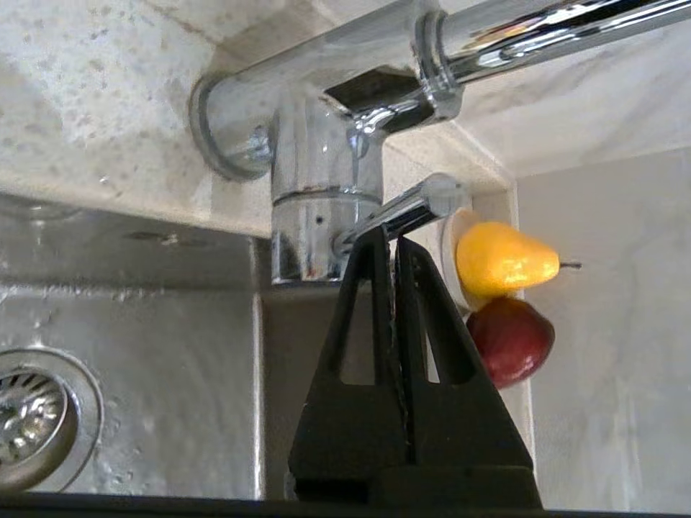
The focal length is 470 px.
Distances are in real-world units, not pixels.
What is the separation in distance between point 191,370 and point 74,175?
12.74 inches

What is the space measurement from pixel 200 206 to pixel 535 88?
246mm

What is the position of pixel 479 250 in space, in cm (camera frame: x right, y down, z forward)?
(13.7, -0.8, 47.8)

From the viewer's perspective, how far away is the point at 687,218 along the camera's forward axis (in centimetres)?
45.7

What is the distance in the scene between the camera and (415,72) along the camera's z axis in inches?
7.48

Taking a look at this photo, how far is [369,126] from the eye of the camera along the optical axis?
0.683ft

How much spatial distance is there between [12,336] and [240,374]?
9.27 inches

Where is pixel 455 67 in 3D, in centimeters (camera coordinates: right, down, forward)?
(4.3, -7.5, 18.5)

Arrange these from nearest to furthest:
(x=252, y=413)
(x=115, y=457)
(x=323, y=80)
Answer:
(x=323, y=80) < (x=115, y=457) < (x=252, y=413)

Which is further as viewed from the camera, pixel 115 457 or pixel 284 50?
pixel 115 457

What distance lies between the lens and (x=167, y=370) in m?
0.450

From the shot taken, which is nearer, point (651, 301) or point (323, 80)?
point (323, 80)

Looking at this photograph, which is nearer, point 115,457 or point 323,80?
point 323,80

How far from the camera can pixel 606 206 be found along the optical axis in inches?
19.47

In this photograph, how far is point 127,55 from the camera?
21.5 centimetres

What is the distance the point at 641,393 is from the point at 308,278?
1.396ft

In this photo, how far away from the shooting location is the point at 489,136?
404 millimetres

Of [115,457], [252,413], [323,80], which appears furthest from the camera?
[252,413]

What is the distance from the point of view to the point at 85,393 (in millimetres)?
383

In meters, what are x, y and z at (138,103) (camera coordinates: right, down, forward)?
(-0.097, -0.073, 0.219)

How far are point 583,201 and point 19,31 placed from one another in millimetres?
506

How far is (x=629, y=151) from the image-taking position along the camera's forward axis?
1.531 feet

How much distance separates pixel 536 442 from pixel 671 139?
33.3cm
